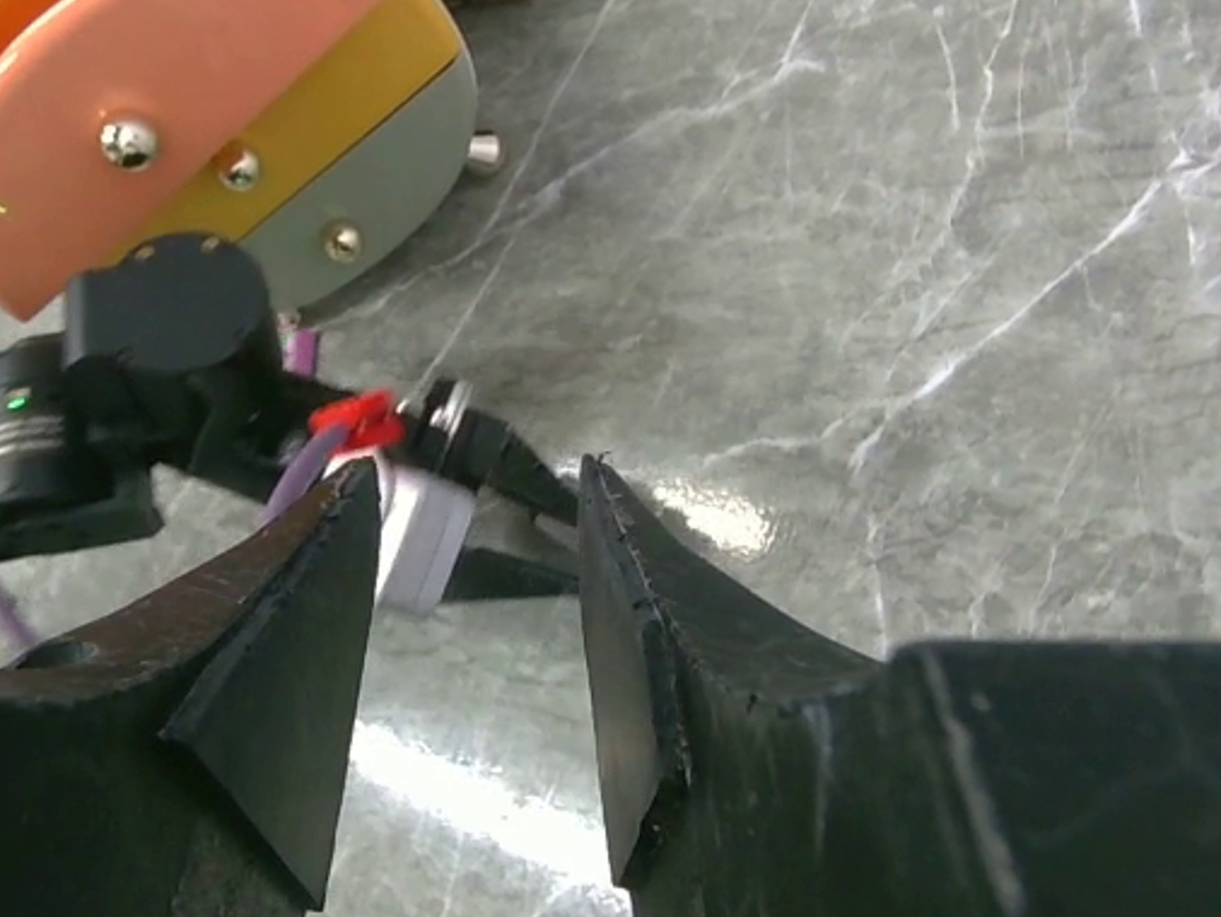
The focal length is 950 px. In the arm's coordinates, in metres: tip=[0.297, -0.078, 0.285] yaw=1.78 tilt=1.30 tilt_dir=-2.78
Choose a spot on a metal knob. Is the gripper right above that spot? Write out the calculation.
Metal knob: at (129, 141)
Where the gripper would land: (837, 646)
Error right in the picture ≈ -0.188 m
Error up in the picture ≈ 0.166 m
Picture right, in the arm's axes = (cos(yaw), sin(yaw)) = (cos(1.78), sin(1.78)) = (-0.208, 0.978)
Picture up, in the arm's axes = (-sin(yaw), cos(yaw)) = (-0.978, -0.208)
Move = error right × picture right + error up × picture up = -0.188 × (-0.208, 0.978) + 0.166 × (-0.978, -0.208) = (-0.123, -0.218) m
New position = tip + move = (0.297, -0.078) + (-0.123, -0.218) = (0.174, -0.296) m
Distance to move = √((-0.123)² + (-0.218)²) = 0.250 m
Lined up (within 0.02 m)? 0.250 ≥ 0.02, so no
